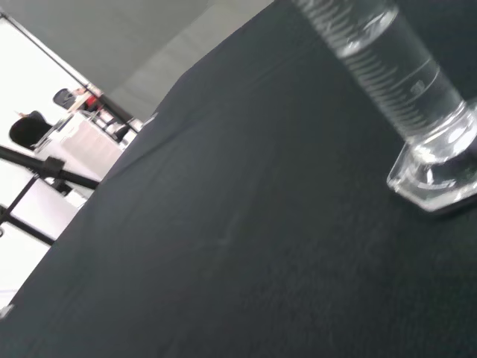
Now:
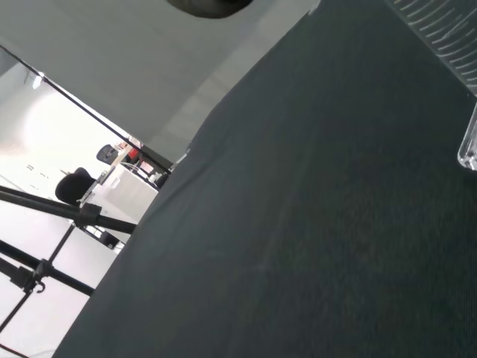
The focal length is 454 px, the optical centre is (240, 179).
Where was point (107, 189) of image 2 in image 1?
[64, 136]
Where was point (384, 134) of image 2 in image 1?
[336, 143]
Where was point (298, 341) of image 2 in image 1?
[248, 310]
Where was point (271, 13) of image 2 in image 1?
out of view
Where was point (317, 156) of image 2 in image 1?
[278, 151]
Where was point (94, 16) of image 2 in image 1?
out of view
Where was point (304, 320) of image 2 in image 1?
[254, 293]
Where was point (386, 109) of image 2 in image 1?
[341, 119]
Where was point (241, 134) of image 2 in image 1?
[210, 110]
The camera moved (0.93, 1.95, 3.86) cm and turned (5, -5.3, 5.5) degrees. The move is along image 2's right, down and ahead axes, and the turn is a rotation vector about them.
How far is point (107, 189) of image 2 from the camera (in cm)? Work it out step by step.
In image 1: (64, 136)
Lens distortion: small
Corrected for the turn = (64, 136) rotated by (-5, 5.3, -5.5) degrees = (110, 191)
Shift in x = 110 - 107 = 3 px, too small to triangulate
Estimated depth ~ 246.5 cm
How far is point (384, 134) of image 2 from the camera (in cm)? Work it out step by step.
In image 1: (336, 143)
Lens distortion: small
Corrected for the turn = (336, 143) rotated by (-5, 5.3, -5.5) degrees = (378, 171)
Shift in y = 171 - 134 = 37 px
Pixels from centre = 171 - 179 = -8 px
Depth = (focal length * move down - pixels from centre * move ahead) / shift = (454 * 1.95 - (-8) * 3.86) / 37 = (885.3 - (-30.88)) / 37 = 916.18 / 37 = 24.8 cm
